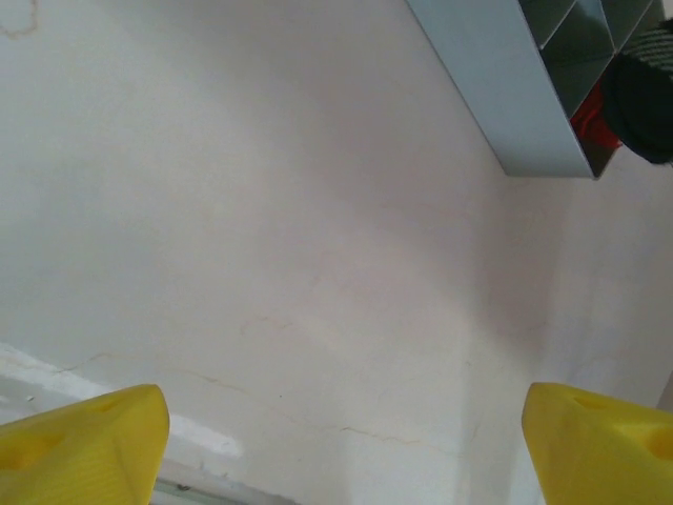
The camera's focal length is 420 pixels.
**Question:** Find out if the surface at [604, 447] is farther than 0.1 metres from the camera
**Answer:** nope

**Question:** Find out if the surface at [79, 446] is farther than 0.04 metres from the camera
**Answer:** yep

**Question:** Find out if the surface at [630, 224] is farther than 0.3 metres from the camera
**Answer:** yep

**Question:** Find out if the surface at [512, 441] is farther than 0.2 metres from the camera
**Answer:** yep

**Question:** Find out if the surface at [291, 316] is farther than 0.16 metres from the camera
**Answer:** yep

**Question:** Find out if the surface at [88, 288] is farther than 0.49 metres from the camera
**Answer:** nope

